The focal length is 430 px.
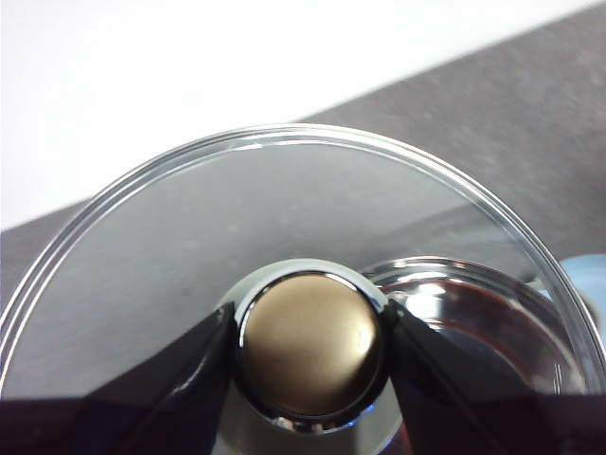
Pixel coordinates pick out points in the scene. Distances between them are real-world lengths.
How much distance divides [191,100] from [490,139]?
49.7 cm

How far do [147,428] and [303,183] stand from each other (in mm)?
650

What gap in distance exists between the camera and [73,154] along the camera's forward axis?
2.307 ft

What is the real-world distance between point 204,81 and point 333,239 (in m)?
0.340

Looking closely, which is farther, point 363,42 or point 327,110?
point 327,110

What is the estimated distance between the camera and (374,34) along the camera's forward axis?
2.507 ft

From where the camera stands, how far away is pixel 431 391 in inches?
3.55

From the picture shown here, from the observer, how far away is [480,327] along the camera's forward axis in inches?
14.79

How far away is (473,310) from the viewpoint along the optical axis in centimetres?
37.9

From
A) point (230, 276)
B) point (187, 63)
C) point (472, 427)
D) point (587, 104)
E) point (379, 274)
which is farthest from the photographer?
point (587, 104)

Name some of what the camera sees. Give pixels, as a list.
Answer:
- glass lid [283,208]

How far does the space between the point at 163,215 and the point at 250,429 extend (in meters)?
0.646

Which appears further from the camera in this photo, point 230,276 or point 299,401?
point 230,276

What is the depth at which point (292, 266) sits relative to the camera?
11.8 centimetres

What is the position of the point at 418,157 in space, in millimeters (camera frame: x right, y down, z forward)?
(51, -33, 202)

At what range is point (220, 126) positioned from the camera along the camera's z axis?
76.6 cm

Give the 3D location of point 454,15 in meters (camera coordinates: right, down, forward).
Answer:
(0.268, -0.393, 0.800)

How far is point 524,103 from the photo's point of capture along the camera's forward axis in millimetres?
757
